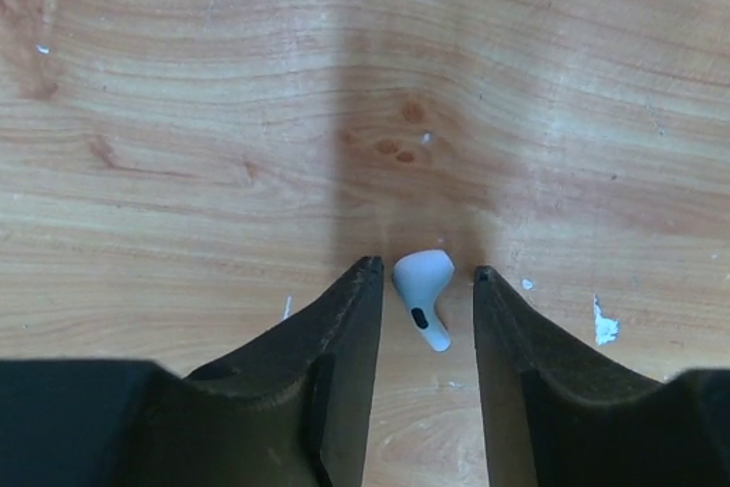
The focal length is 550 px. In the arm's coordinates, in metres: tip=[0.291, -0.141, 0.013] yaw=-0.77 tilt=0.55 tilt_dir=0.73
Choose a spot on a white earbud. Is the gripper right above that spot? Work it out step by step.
White earbud: pixel (421, 274)
Where the gripper would land: (422, 272)
Offset right in the image: about 0.000 m
Offset up in the image: about 0.000 m
Image right, in the arm's axes = (cos(yaw), sin(yaw)) = (cos(-0.77), sin(-0.77)) = (0.718, -0.696)
Image up, in the arm's axes = (-sin(yaw), cos(yaw)) = (0.696, 0.718)
Move = offset right * image right + offset up * image up = 0.000 * (0.718, -0.696) + 0.000 * (0.696, 0.718) = (0.000, 0.000) m
Target = tip + move = (0.291, -0.141) + (0.000, 0.000) = (0.291, -0.141) m
Length of the move = sqrt(0.000^2 + 0.000^2) = 0.000 m
Lined up (within 0.02 m)? 0.000 < 0.02, so yes
